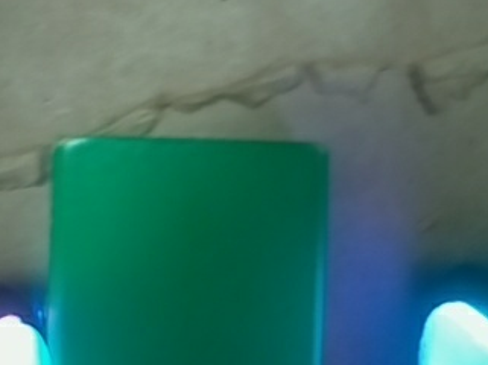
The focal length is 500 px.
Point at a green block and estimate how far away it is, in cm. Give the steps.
Location: (187, 317)
Endpoints: (49, 317), (323, 317)
Size in pixels = 323 - 49 = 274 px
Actual size ~ 2.8 cm
Depth = focal length * actual size / size in pixels = 500 * 2.8 / 274 = 5.1 cm
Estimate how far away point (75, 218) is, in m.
0.051
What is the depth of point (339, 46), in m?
0.065
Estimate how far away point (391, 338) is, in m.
0.067
